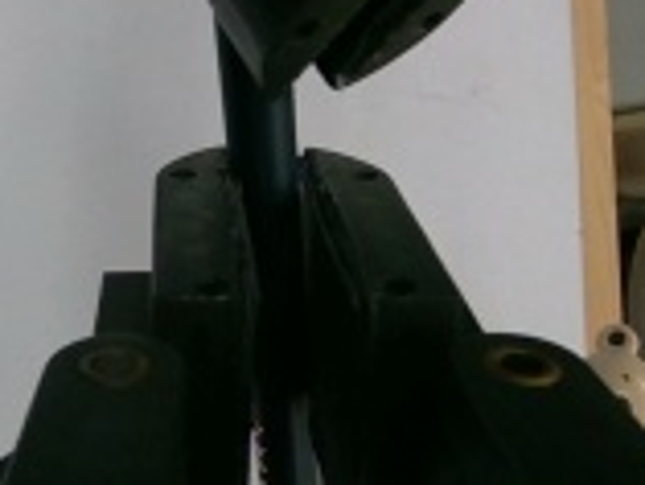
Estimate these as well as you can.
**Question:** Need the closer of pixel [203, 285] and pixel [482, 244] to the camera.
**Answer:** Pixel [203, 285].

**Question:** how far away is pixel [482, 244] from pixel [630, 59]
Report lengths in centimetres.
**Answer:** 125.4 centimeters.

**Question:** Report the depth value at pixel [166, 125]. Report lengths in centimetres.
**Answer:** 25.6 centimeters.

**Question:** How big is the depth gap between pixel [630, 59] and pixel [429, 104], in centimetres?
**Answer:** 115.8 centimeters.

